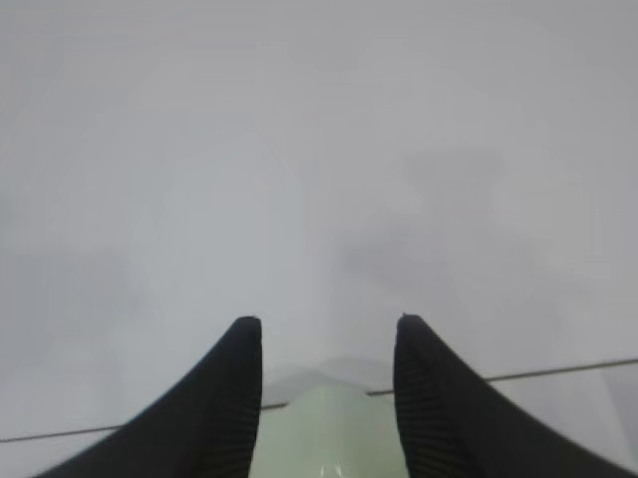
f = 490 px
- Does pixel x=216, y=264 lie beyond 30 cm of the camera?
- Yes.
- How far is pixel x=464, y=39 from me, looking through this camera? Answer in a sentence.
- From the look of it, pixel x=464, y=39 is 63.6 cm from the camera.
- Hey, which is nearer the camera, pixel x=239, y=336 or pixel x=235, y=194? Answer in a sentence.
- Of pixel x=239, y=336 and pixel x=235, y=194, nearest the camera position is pixel x=239, y=336.
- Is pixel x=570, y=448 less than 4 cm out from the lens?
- No.
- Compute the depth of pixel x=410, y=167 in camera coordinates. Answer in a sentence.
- The distance from the camera to pixel x=410, y=167 comes out to 51.9 cm.
